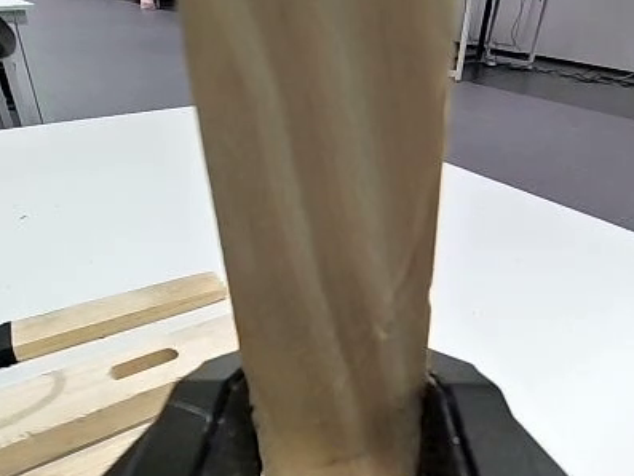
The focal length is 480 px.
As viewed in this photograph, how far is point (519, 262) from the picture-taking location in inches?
14.44

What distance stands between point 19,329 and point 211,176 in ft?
0.84

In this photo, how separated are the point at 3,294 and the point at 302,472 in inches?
11.59

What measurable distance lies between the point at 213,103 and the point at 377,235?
0.088ft

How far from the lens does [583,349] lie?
0.901 ft

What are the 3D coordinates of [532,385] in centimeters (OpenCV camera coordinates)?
(11.6, 7.9, 24.5)

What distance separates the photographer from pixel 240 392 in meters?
0.07

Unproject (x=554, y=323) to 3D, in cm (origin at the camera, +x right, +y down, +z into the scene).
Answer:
(15.2, 5.4, 29.8)

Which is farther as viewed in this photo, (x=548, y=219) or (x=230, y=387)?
(x=548, y=219)

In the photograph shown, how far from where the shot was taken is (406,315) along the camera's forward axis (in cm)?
7.1

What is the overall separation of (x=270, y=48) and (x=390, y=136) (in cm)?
1.8

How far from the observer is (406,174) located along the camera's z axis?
0.07 metres

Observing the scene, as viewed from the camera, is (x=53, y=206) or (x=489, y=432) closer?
(x=489, y=432)

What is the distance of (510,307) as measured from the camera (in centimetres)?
31.2

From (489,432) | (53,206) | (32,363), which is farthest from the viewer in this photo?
(53,206)

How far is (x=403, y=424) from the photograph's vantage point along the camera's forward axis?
76mm

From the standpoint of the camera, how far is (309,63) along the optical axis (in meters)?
0.06

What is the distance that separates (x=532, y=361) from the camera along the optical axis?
10.36 inches

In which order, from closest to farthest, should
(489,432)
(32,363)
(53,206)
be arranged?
(489,432) → (32,363) → (53,206)

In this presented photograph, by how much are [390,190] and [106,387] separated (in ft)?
0.63

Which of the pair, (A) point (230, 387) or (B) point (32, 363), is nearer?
(A) point (230, 387)

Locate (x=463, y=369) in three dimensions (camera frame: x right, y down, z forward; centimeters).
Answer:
(2.4, 2.2, 7.7)

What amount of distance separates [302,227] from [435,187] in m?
0.02
